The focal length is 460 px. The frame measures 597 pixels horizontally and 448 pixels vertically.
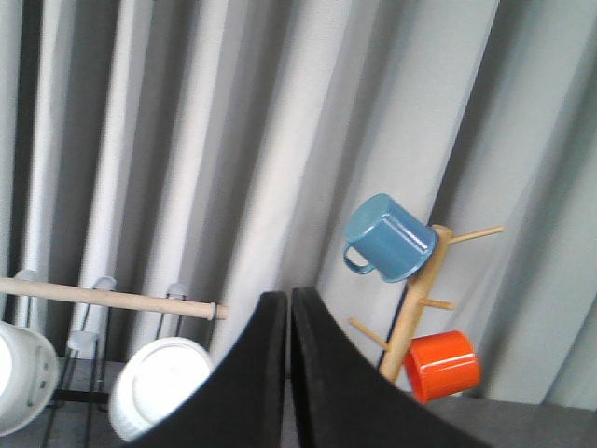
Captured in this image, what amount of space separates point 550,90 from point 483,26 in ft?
0.403

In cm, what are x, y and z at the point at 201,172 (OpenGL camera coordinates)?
(-11.6, 3.7, -54.1)

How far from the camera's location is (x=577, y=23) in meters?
0.548

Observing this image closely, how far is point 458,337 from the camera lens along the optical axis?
1.768 feet

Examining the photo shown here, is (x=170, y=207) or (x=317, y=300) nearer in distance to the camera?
(x=317, y=300)

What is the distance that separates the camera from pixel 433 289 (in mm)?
647

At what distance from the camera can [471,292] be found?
2.083 ft

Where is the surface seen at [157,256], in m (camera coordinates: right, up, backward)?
(-0.176, -0.065, -0.568)

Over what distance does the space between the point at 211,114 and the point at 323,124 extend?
130 mm

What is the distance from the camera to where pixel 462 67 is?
0.537 m

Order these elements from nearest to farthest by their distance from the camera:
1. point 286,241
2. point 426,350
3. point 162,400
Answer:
point 162,400, point 426,350, point 286,241

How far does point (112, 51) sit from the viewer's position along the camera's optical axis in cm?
52.4

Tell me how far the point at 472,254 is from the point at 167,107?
438mm

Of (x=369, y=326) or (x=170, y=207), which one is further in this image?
(x=369, y=326)

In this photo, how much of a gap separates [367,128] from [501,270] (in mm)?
264

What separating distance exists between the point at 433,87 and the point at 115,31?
37.2cm

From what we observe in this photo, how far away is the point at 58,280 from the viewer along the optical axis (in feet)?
1.849

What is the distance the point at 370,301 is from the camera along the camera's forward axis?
0.627m

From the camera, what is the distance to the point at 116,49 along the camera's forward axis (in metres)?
0.482

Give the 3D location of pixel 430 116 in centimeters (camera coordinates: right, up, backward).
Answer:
(15.9, 10.5, -55.4)

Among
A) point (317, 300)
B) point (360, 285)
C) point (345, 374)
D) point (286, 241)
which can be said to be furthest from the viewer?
point (360, 285)

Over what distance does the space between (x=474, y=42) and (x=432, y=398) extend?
1.327ft

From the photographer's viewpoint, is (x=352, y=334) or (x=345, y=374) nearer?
(x=345, y=374)
